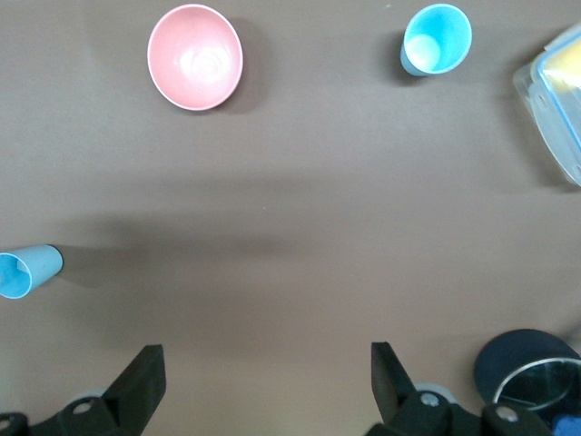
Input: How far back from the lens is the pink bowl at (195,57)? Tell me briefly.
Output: It's roughly 50.8cm from the lens.
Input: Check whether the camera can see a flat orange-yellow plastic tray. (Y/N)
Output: N
